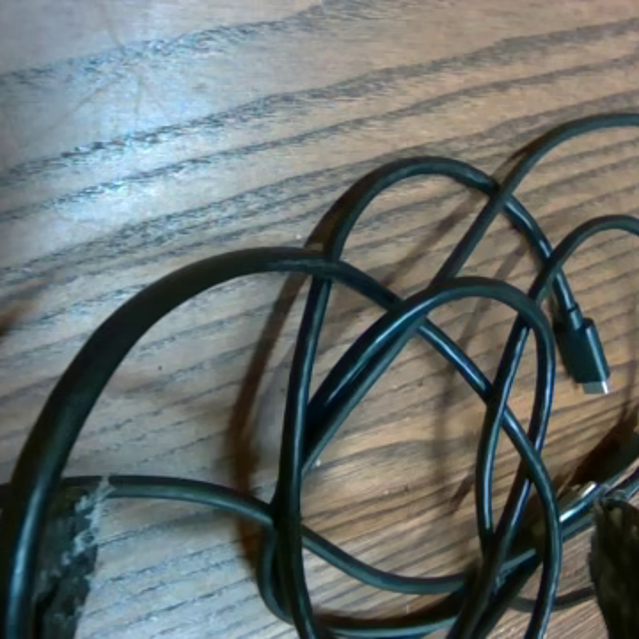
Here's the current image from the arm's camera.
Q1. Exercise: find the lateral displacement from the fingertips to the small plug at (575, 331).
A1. right: 73 mm

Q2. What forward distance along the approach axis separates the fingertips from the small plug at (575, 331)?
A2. 95 mm

